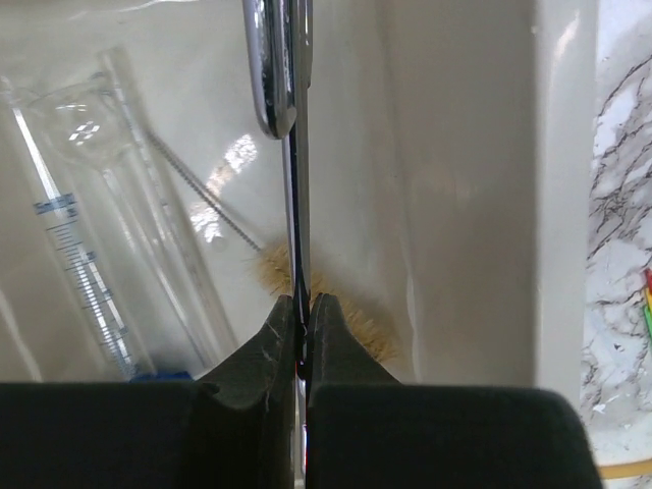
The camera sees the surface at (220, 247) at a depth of 9 inches.
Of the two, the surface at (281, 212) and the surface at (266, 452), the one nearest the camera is the surface at (266, 452).
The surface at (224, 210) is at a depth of 9 inches.
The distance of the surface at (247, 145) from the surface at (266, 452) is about 7 inches.
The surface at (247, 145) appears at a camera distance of 8 inches.
